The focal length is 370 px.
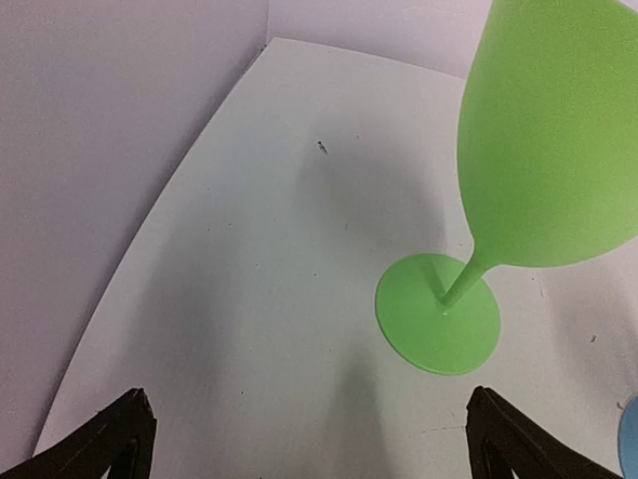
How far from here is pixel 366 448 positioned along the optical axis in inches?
5.75

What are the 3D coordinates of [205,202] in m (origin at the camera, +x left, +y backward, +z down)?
(0.071, -0.222, -0.023)

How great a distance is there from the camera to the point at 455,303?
0.191 m

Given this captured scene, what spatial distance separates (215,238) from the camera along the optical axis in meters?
0.207

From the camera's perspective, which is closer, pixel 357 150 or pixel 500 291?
pixel 500 291

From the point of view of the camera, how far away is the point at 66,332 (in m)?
0.151

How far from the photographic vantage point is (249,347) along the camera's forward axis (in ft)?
0.559

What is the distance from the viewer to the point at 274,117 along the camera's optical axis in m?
0.286

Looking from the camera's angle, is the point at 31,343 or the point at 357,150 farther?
the point at 357,150

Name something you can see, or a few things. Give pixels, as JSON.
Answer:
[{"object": "green wine glass", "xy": [540, 157]}]

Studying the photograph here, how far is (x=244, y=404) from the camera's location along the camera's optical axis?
15.3 cm

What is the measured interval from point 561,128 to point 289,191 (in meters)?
0.182

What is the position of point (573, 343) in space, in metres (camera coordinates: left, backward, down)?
(-0.160, -0.188, 0.066)

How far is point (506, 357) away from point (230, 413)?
0.147m

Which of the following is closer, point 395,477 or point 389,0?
point 395,477

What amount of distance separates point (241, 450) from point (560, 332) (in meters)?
0.194

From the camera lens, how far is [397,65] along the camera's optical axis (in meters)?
0.379

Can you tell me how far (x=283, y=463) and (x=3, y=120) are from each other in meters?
0.173
